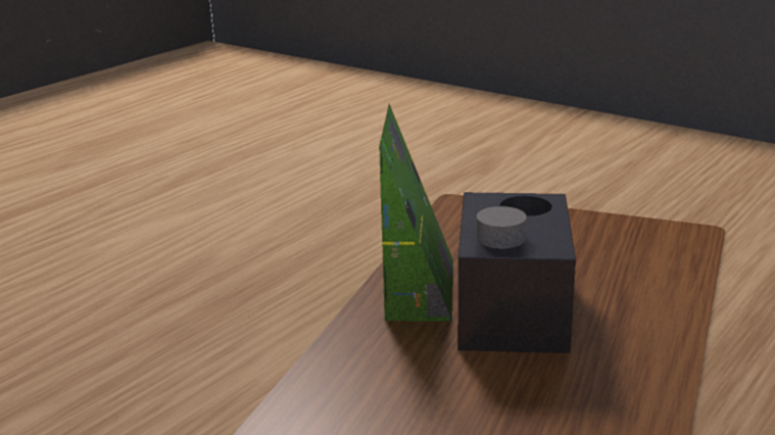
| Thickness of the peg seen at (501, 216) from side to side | 3 cm |
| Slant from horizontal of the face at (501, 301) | 90 degrees |
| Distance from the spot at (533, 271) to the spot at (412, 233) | 9 cm |
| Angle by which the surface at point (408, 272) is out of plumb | 0 degrees |
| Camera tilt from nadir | 66 degrees |
